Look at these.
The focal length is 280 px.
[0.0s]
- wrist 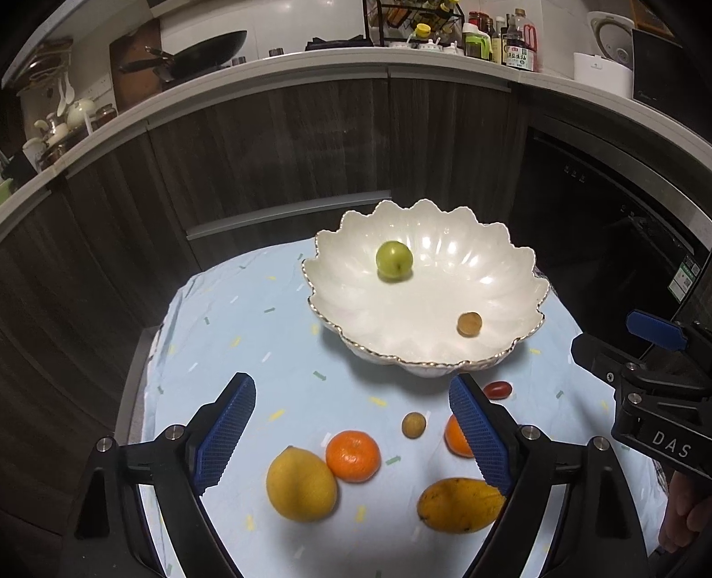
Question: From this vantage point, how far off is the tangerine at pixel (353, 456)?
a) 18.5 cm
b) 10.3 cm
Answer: a) 18.5 cm

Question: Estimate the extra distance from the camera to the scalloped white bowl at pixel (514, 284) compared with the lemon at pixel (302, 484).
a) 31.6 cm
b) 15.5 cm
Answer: b) 15.5 cm

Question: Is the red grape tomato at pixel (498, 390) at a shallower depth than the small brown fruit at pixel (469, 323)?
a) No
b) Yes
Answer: b) Yes

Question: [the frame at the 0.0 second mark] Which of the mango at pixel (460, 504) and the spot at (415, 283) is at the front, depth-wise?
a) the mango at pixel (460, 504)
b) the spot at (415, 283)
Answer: a) the mango at pixel (460, 504)

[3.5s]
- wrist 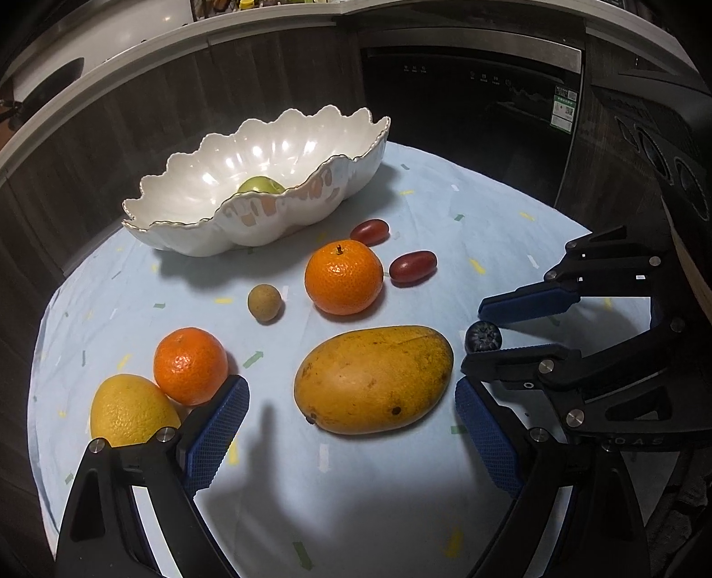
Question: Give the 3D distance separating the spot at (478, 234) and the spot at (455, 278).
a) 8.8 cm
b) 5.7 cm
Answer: b) 5.7 cm

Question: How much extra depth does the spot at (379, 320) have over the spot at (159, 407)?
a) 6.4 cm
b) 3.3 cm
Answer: a) 6.4 cm

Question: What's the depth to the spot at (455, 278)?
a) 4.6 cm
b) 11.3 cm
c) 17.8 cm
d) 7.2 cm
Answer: c) 17.8 cm

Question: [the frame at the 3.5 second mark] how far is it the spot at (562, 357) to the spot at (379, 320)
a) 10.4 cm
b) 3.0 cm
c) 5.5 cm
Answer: a) 10.4 cm

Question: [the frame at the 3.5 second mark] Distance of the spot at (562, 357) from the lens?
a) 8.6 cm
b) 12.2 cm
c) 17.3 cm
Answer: a) 8.6 cm

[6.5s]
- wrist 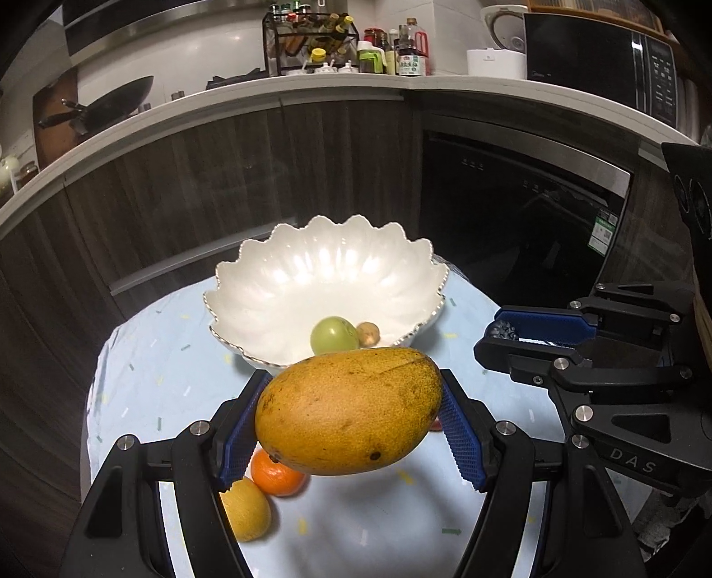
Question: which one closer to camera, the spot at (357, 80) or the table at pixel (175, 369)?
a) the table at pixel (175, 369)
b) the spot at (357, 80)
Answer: a) the table at pixel (175, 369)

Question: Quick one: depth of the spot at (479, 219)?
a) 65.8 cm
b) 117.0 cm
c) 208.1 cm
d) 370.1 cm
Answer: a) 65.8 cm

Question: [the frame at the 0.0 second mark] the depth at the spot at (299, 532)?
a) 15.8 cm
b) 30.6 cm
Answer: a) 15.8 cm

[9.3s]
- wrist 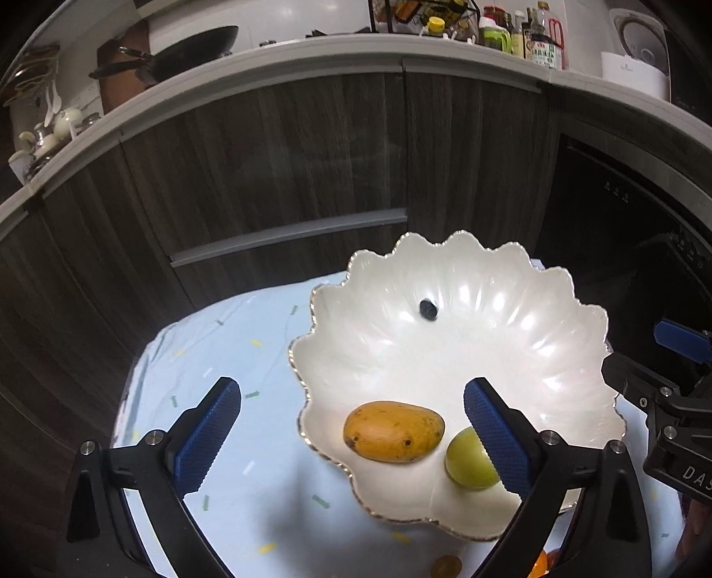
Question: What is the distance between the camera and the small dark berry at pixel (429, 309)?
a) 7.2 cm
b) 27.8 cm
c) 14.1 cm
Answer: b) 27.8 cm

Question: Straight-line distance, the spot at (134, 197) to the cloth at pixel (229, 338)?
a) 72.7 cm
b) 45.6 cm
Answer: b) 45.6 cm

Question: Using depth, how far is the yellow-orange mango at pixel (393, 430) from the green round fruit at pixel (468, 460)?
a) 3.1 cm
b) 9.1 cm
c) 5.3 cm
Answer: c) 5.3 cm

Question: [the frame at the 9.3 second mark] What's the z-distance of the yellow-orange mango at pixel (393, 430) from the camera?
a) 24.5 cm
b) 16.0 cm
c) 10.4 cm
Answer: b) 16.0 cm

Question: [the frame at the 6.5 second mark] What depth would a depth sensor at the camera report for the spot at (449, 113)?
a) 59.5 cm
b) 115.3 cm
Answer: a) 59.5 cm

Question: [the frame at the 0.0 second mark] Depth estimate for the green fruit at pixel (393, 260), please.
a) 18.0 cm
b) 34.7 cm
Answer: b) 34.7 cm

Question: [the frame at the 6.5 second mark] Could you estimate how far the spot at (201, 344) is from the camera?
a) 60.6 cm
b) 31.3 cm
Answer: b) 31.3 cm

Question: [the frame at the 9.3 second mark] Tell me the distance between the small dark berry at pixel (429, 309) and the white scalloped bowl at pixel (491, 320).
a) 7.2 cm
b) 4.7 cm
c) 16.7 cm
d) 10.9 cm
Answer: a) 7.2 cm

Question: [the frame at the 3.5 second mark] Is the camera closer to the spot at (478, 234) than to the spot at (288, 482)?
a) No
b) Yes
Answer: a) No

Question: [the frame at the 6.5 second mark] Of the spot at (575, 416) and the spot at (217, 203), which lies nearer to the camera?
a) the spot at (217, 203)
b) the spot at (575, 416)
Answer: b) the spot at (575, 416)

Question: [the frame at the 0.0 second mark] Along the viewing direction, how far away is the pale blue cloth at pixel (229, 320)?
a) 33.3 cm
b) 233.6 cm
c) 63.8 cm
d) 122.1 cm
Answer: a) 33.3 cm

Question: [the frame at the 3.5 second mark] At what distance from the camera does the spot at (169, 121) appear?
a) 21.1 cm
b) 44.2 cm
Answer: b) 44.2 cm

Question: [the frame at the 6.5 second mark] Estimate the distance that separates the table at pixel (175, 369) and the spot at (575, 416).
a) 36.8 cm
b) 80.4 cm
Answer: a) 36.8 cm

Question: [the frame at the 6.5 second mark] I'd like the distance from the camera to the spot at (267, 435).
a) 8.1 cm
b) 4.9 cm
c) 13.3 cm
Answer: a) 8.1 cm

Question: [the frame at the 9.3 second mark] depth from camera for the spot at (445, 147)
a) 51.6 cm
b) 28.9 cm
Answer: a) 51.6 cm

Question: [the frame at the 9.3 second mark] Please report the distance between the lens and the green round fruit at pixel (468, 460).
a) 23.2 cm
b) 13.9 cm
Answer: b) 13.9 cm

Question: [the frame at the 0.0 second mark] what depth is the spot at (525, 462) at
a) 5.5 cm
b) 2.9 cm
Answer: a) 5.5 cm

